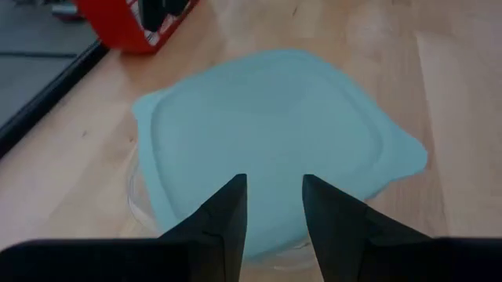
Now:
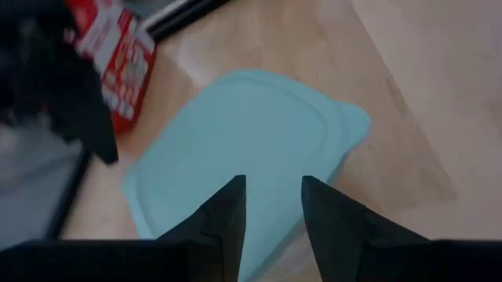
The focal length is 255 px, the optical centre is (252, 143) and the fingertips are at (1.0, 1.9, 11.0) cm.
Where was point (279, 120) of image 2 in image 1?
[326, 118]
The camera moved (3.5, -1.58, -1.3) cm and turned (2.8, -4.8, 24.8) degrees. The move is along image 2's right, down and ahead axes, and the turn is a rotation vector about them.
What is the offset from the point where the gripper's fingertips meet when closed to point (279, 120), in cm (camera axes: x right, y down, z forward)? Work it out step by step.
In image 1: (326, 118)
Lens distortion: small
With the camera's turn undone = (326, 118) rotated by (-2.8, 4.8, -24.8) degrees = (333, 96)
Shift in x = 333 − 279 = 54 px
Pixels from centre = 333 − 252 = 81 px
Depth = (focal length × move right − pixels from centre × move ahead) / shift = (255 × 3.5 − 81 × (-1.3)) / 54 = (892.5 − (-105.3)) / 54 = 997.8 / 54 = 18.5 cm
Right of the camera = (x − centre x) × depth / focal length = (279 − 252) × 18.5 / 255 = 2.0 cm
Down from the camera = (y − centre y) × depth / focal length = (120 − 143) × 18.5 / 255 = -1.7 cm
Offset = (right, down, depth) − fingertips = (2.0, -1.7, 18.5) − (1.0, 1.9, 11.0) = (1.0, -3.6, 7.5) cm
Between the fingers? no
